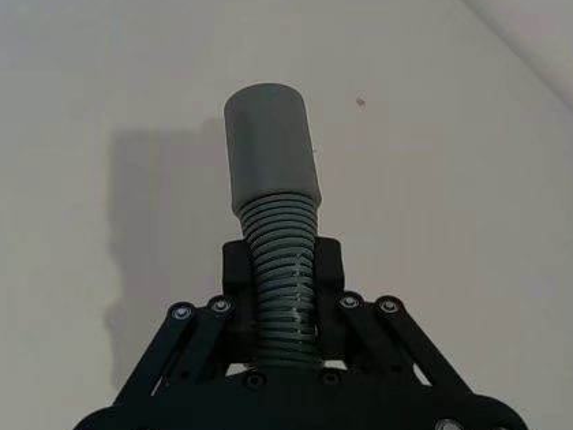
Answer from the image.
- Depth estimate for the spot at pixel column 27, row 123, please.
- It's roughly 26.2 cm from the lens.
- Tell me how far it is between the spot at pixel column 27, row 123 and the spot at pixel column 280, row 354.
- It comes to 18.9 cm.
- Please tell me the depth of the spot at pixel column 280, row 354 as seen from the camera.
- Maybe 15.3 cm.
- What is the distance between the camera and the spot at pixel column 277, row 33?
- Looks like 32.4 cm.
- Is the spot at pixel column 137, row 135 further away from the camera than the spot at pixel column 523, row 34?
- nope
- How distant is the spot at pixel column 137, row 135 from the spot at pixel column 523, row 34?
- Just about 28.8 cm.
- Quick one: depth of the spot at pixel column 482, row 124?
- About 34.1 cm from the camera.
